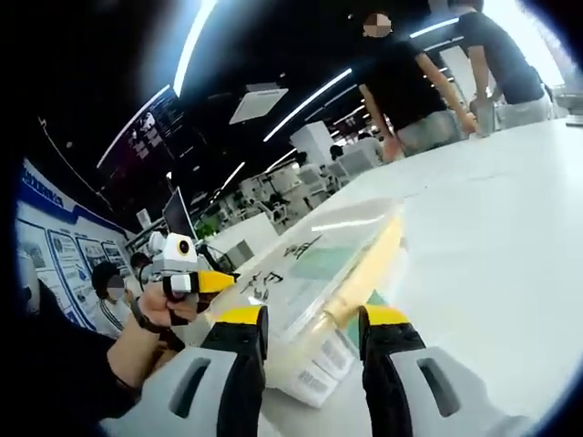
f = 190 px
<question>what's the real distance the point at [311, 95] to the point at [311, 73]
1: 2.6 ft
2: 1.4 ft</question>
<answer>1: 2.6 ft</answer>
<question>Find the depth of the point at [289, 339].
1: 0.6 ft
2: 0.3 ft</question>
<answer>2: 0.3 ft</answer>
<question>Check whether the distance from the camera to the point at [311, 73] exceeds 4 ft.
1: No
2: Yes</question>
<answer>2: Yes</answer>
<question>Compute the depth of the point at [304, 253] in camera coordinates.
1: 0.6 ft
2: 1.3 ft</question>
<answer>1: 0.6 ft</answer>
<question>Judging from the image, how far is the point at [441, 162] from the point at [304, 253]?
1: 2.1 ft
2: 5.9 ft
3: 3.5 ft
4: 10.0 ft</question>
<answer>1: 2.1 ft</answer>
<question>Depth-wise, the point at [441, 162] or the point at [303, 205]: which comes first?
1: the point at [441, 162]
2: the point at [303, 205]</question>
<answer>1: the point at [441, 162]</answer>
